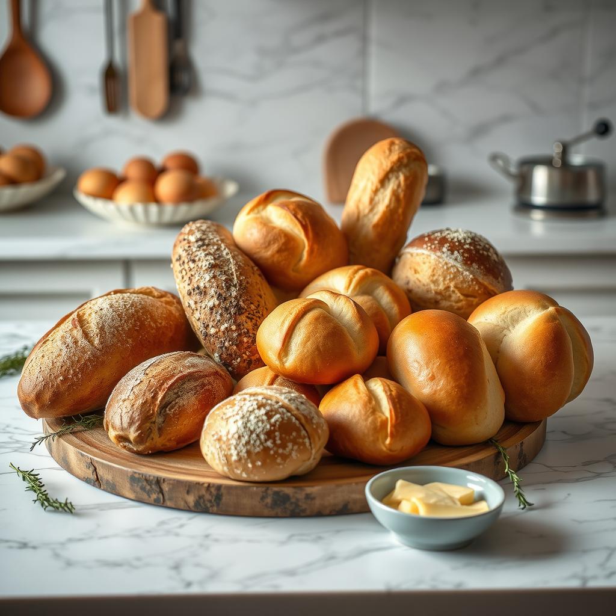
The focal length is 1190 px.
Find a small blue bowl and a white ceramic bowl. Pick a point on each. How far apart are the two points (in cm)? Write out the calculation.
Small blue bowl: pixel (431, 524), depth ≈ 78.3 cm
White ceramic bowl: pixel (157, 208), depth ≈ 180.1 cm
Difference across the image ≈ 42.4 cm
Depth difference = 180.1 - 78.3 = 101.8 cm
Straight-line distance = √(difference across the image² + depth difference²) = √(42.4² + 101.8²) = 110.3 cm
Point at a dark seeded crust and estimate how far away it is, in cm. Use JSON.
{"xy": [221, 294], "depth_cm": 100.8}
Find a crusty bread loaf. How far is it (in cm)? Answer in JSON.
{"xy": [100, 349], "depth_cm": 96.1}
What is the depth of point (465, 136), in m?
2.190
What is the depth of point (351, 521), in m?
0.842
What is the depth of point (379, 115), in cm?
216.7
